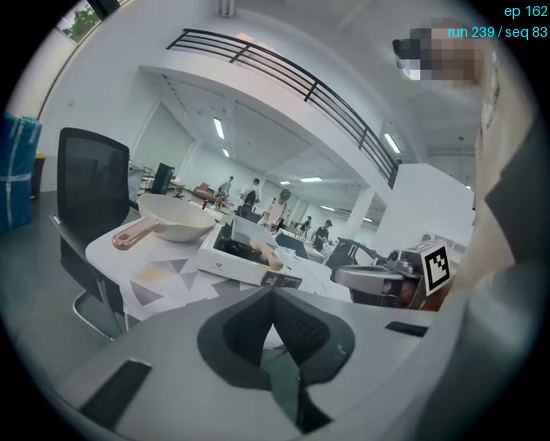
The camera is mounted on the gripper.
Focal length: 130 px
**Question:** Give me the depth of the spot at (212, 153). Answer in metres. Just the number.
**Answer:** 5.17

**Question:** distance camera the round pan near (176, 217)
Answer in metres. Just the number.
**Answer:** 0.51

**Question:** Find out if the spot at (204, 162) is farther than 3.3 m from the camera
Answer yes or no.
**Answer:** yes

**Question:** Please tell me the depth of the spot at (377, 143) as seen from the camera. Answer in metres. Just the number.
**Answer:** 2.51

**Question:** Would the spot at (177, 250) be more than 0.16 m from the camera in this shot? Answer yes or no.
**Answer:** yes

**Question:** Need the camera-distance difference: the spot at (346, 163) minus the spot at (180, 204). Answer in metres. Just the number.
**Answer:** 1.79

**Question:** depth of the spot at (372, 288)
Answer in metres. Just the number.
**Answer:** 0.14

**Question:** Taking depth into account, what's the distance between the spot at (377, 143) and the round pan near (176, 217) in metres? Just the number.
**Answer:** 4.13

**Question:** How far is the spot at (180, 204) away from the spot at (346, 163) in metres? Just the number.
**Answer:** 2.81

